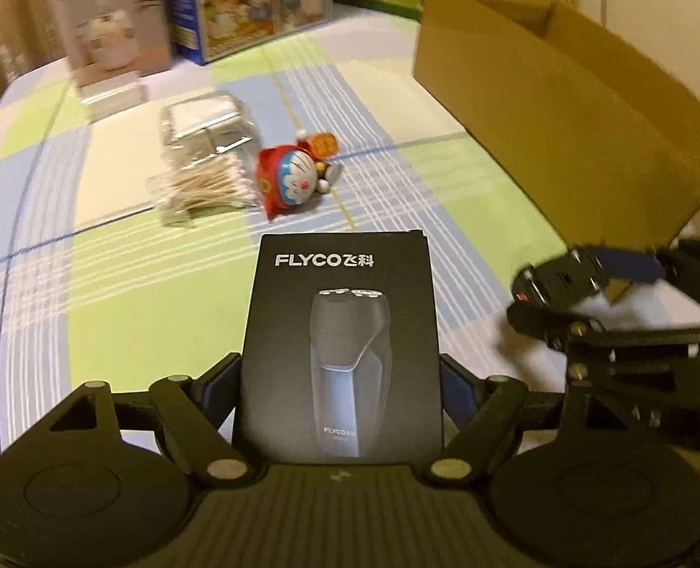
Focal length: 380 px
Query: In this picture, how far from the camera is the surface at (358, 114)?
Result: 343 mm.
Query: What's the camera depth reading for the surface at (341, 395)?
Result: 121 mm.
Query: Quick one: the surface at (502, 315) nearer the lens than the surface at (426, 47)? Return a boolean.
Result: True
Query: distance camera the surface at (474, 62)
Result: 290 mm.
